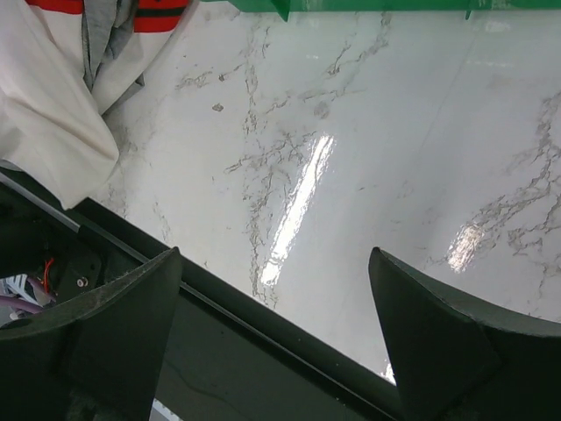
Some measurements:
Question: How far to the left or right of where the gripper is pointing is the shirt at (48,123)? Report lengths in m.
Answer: From here, 0.21 m left.

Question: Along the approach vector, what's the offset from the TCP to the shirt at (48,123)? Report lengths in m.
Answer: The shirt at (48,123): 0.19 m.

